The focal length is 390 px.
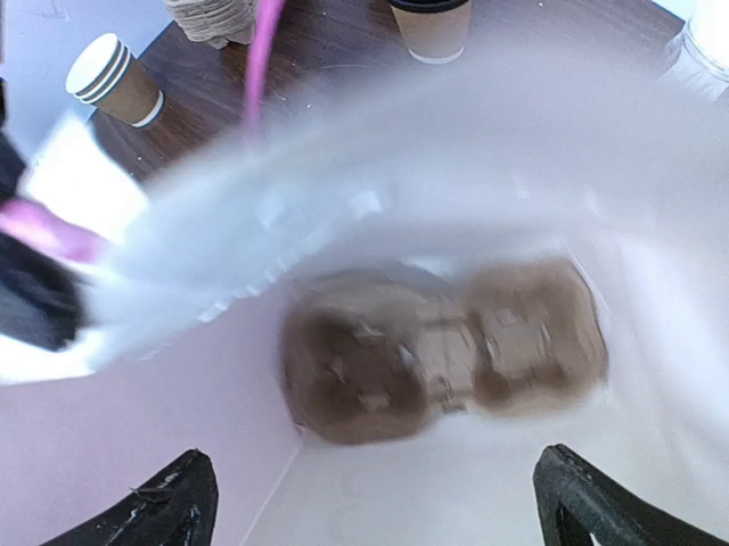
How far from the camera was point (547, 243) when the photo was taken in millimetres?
301

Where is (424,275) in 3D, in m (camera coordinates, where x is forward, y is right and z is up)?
(0.317, 0.045, -0.005)

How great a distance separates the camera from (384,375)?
0.304 meters

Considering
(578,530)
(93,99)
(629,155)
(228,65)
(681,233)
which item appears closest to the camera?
(578,530)

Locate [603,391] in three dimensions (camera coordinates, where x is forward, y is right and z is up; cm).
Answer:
(26.6, 19.1, -10.0)

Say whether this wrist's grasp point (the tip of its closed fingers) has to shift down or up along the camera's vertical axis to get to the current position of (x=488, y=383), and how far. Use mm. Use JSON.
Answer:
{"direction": "down", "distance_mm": 35}

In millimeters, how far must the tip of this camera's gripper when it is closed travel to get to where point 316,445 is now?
238

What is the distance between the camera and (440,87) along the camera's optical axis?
353mm

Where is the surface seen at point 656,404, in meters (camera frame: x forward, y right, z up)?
(0.251, 0.243, -0.114)

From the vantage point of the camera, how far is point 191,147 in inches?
15.85

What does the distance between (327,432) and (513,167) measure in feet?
0.917

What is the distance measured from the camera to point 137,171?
0.417 m

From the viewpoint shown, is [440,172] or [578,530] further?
[440,172]

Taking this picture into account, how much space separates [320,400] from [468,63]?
0.357 metres

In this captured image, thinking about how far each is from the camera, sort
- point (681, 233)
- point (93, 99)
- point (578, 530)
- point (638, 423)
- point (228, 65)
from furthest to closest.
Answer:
point (228, 65), point (93, 99), point (681, 233), point (638, 423), point (578, 530)

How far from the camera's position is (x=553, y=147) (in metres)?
0.317

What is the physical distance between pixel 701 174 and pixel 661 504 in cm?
31.4

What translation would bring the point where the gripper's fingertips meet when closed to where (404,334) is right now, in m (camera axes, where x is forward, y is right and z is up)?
(0.217, 0.027, 0.002)

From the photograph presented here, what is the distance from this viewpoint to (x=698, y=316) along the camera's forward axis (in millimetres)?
256

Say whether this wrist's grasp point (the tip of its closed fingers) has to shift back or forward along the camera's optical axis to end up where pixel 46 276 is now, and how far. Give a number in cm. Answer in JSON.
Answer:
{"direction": "back", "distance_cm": 5.7}

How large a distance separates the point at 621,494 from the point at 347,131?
36.1 cm

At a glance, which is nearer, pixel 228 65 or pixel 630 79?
pixel 630 79

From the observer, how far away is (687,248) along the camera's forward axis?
0.270 m

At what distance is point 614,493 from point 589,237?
28.0 cm

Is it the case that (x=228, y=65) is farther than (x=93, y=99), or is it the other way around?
(x=228, y=65)

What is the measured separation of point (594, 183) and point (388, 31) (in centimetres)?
27.7

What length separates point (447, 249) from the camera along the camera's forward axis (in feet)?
1.044
